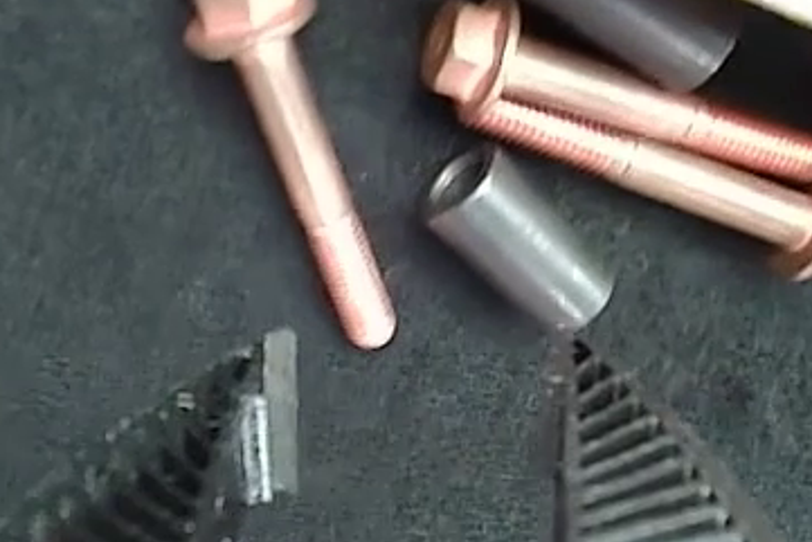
length (the sleeve @ (520,235)):
3.7 centimetres.
the sleeve @ (520,235) width:
1.6 centimetres.
est. distance the sleeve @ (520,235) to the single bolt @ (293,145):
4.0 centimetres.
